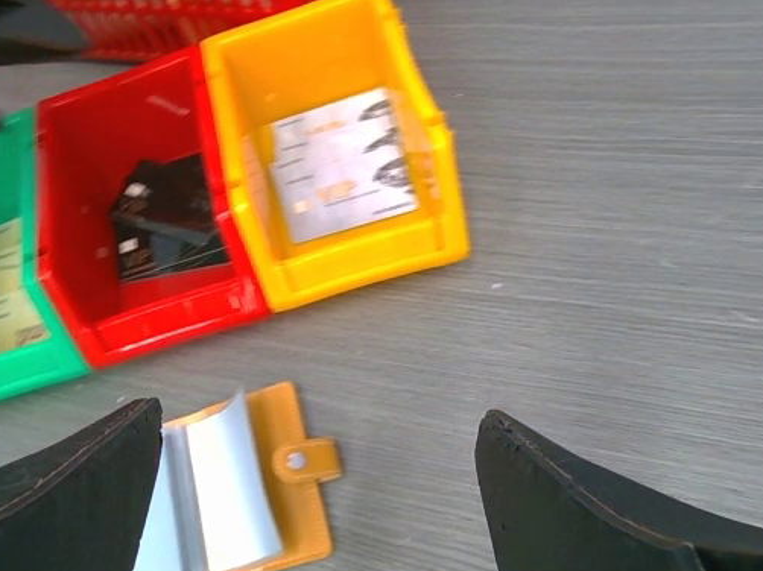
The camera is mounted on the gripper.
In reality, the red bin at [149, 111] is 11.4 cm wide.
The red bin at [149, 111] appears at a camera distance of 40.5 cm.
